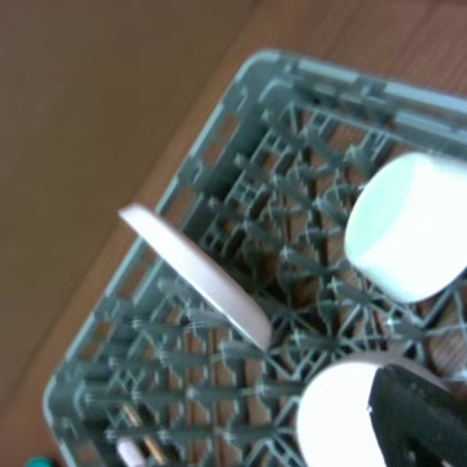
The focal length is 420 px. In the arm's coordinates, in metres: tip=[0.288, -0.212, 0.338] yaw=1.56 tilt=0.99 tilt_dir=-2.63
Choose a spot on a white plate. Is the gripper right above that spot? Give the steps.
White plate: at (200, 271)
Going straight down, the gripper lands at: (425, 397)
Error right in the image ~ -0.105 m
Error up in the image ~ 0.084 m
Image right, in the arm's axes = (cos(yaw), sin(yaw)) = (cos(1.56), sin(1.56)) = (0.011, 1.000)
Image up, in the arm's axes = (-sin(yaw), cos(yaw)) = (-1.000, 0.011)
Move = error right * image right + error up * image up = -0.105 * (0.011, 1.000) + 0.084 * (-1.000, 0.011) = (-0.085, -0.104) m
New position = tip + move = (0.288, -0.212) + (-0.085, -0.104) = (0.203, -0.316) m
Length of the move = sqrt((-0.085)**2 + (-0.104)**2) = 0.134 m
Lined up (within 0.02 m)? 0.134 >= 0.02, so no
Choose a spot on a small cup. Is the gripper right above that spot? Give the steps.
Small cup: at (422, 218)
Going straight down, the gripper lands at: (425, 397)
Error right in the image ~ 0.034 m
Error up in the image ~ 0.117 m
Image right, in the arm's axes = (cos(yaw), sin(yaw)) = (cos(1.56), sin(1.56)) = (0.011, 1.000)
Image up, in the arm's axes = (-sin(yaw), cos(yaw)) = (-1.000, 0.011)
Move = error right * image right + error up * image up = 0.034 * (0.011, 1.000) + 0.117 * (-1.000, 0.011) = (-0.117, 0.035) m
New position = tip + move = (0.288, -0.212) + (-0.117, 0.035) = (0.171, -0.177) m
Length of the move = sqrt((-0.117)**2 + 0.035**2) = 0.122 m
Lined up (within 0.02 m)? 0.122 >= 0.02, so no
